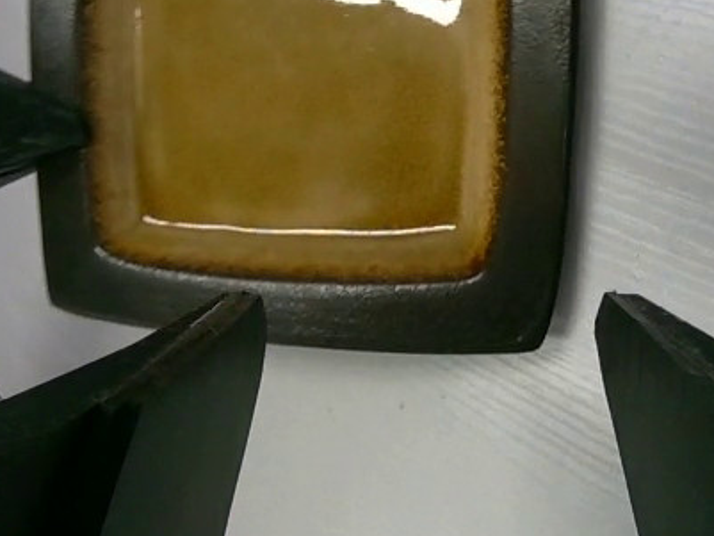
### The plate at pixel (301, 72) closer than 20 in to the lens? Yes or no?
Yes.

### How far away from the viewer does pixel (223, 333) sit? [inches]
About 5.0 in.

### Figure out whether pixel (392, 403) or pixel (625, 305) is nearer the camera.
Pixel (625, 305).

